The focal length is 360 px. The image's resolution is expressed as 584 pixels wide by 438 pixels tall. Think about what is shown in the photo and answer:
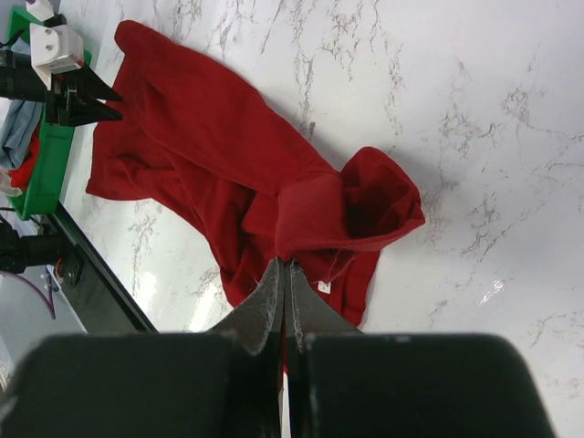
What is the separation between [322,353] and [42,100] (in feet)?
1.86

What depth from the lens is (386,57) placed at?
334mm

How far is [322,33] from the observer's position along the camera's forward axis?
1.224 ft

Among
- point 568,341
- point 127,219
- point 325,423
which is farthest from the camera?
point 127,219

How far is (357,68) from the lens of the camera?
0.35 m

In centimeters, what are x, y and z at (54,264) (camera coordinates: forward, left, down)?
(72.7, 48.6, 9.1)

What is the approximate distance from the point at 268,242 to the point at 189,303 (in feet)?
0.60

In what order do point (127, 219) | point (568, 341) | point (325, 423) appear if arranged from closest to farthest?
point (325, 423), point (568, 341), point (127, 219)

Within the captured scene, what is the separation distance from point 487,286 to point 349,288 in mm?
121

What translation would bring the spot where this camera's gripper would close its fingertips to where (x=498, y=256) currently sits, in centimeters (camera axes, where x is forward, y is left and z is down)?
(13.5, -16.9, 0.9)

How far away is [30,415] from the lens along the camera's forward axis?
0.099 feet

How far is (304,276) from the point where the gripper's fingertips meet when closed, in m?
0.03

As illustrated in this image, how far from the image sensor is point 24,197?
71.1 cm

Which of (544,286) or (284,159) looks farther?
(284,159)

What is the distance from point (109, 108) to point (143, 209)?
159 millimetres

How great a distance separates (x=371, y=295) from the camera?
0.35 metres

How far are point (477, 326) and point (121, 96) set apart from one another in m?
0.58

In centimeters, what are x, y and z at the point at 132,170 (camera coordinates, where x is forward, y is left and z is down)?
(55.5, 24.6, -7.8)

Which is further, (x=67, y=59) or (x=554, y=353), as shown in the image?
(x=67, y=59)

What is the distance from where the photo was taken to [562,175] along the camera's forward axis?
0.852 feet

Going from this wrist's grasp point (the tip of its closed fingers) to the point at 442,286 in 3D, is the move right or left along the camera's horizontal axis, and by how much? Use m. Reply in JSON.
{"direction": "right", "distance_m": 0.134}

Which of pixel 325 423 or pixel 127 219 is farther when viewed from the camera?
pixel 127 219

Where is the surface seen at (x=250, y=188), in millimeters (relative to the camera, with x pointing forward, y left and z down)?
(407, 45, -36)

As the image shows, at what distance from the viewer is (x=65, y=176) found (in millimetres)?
729

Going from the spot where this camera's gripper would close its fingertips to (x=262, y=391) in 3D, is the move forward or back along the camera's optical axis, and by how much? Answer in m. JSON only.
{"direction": "back", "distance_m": 0.096}

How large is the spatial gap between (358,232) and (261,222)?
110 mm

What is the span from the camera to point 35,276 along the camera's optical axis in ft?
2.68
